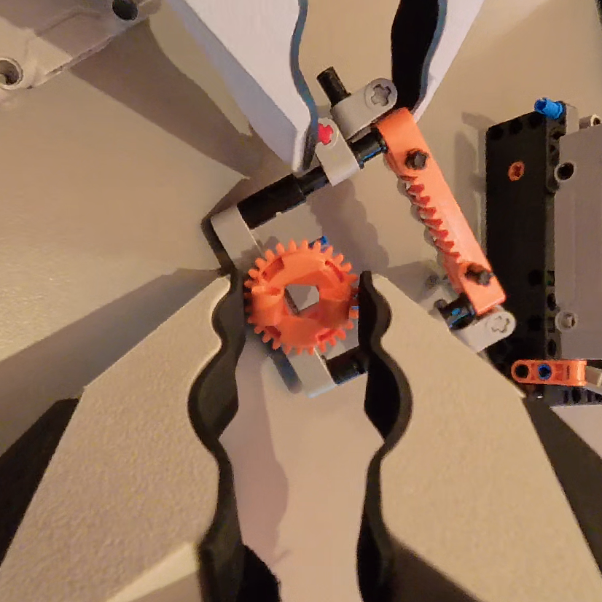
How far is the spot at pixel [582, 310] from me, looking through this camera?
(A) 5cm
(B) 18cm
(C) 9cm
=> (B)
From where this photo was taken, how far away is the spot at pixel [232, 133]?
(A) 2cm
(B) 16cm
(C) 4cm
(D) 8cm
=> (B)
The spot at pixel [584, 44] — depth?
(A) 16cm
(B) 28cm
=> (B)
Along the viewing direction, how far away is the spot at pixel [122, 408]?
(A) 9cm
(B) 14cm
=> (A)
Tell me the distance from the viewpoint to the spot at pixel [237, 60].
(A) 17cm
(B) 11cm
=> (B)
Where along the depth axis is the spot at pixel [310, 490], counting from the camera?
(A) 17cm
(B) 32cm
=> (A)
